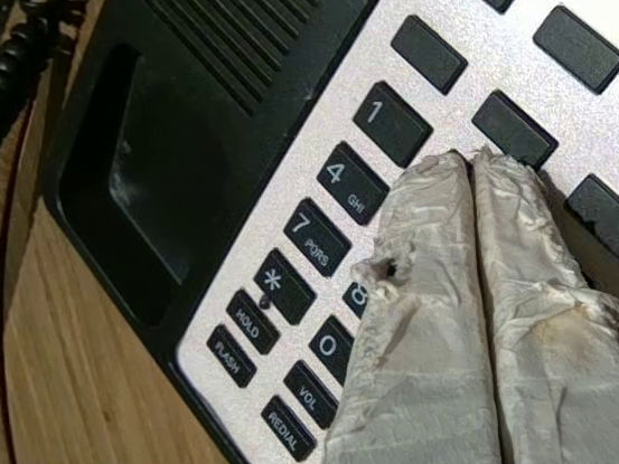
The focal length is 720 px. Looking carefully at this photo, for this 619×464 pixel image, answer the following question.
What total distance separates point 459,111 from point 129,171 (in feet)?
0.37

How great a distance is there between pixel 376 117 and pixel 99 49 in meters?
0.09

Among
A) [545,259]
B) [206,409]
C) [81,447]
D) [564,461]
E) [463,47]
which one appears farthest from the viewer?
[81,447]

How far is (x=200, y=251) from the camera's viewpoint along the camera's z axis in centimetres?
17.9

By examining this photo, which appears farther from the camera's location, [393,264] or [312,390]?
[312,390]

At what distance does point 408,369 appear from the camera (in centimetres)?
8.1

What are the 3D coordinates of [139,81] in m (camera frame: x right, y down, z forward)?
(-0.043, -0.039, 0.193)

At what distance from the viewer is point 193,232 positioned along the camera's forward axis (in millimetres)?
196

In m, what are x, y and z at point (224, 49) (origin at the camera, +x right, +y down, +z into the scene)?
(-0.018, -0.040, 0.160)

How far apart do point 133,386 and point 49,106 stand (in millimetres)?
100

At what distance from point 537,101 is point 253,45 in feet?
0.21

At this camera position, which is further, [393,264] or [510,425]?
[393,264]

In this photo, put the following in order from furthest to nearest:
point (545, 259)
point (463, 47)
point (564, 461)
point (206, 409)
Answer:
1. point (206, 409)
2. point (463, 47)
3. point (545, 259)
4. point (564, 461)

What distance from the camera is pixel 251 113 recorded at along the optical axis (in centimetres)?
15.9

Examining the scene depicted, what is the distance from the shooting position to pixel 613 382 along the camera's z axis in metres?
0.08

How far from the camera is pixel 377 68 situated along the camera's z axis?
13.7 centimetres

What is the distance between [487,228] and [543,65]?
0.110 ft

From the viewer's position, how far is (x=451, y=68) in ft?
0.41

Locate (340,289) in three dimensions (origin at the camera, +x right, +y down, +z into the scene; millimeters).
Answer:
(7, 12, 151)

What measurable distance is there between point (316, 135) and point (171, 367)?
0.258 feet

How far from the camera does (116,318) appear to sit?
0.25 meters

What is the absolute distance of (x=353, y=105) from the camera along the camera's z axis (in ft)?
0.47

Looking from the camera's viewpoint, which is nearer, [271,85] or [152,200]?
[271,85]
